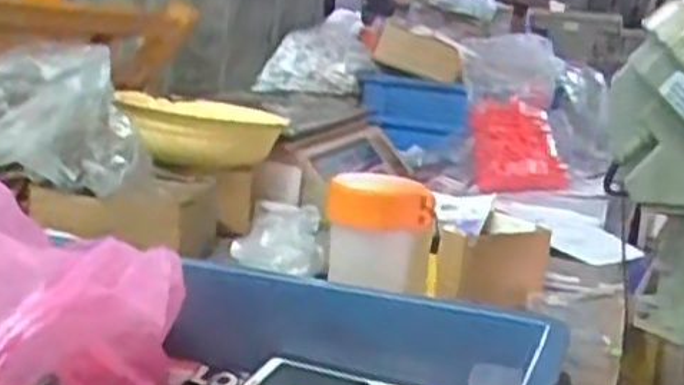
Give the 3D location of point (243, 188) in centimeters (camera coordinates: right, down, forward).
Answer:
(-10.5, -0.5, 101.9)

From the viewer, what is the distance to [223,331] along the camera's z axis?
25.20 inches

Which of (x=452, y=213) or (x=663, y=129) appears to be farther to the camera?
(x=452, y=213)

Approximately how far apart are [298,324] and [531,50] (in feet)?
3.84

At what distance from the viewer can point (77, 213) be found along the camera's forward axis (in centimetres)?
84.0

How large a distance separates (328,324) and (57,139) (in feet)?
1.19

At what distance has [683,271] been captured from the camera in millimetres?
730

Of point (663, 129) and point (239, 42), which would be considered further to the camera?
point (239, 42)

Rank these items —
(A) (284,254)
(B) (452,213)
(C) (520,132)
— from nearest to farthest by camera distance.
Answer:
(A) (284,254)
(B) (452,213)
(C) (520,132)

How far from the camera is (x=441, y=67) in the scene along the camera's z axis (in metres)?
1.60

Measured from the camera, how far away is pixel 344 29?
1.66 meters

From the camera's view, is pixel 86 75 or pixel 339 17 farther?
pixel 339 17

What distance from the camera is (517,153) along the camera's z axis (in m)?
1.31

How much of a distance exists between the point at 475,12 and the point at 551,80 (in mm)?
490

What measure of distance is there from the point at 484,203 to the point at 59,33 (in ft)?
2.19

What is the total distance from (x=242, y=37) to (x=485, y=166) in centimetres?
47.5

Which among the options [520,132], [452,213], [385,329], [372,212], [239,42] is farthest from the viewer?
[239,42]

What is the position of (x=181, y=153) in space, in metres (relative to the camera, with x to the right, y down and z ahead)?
(-0.170, -0.041, 1.009)

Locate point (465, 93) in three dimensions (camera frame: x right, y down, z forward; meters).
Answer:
(0.194, -0.155, 1.483)

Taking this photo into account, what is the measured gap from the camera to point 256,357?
2.087ft

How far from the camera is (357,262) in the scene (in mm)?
684

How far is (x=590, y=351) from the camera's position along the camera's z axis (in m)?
0.72

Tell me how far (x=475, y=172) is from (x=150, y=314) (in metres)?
0.90
